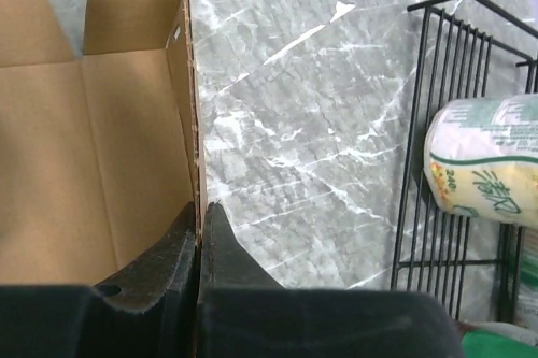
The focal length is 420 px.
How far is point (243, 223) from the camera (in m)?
0.273
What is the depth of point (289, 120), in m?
0.290
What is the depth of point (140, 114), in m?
0.228
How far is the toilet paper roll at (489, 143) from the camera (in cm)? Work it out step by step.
True span: about 9.1 cm
Opposite edges: (489, 99), (489, 218)
Apparent span = 218 - 99 = 119 px
Distance from the camera = focal length * true span / apparent span = 420 * 9.1 / 119 = 32.1 cm
